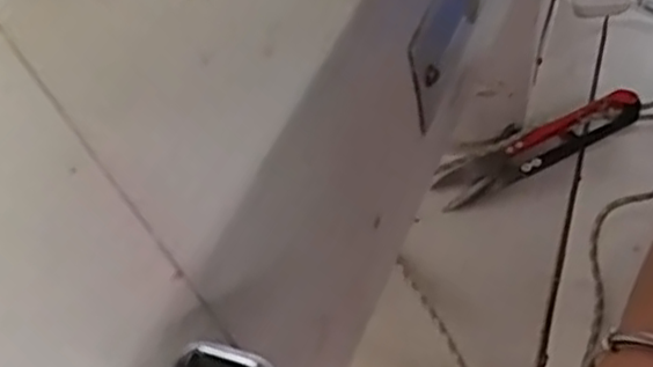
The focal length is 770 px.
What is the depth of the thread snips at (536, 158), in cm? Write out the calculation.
Endpoints: (433, 189), (638, 95)
Real size ≈ 10.6 cm
Size in pixels = √((638 − 433)² + (189 − 95)²) = 226 px
Distance from the camera = focal length × real size / size in pixels = 770 × 10.6 / 226 = 36.1 cm
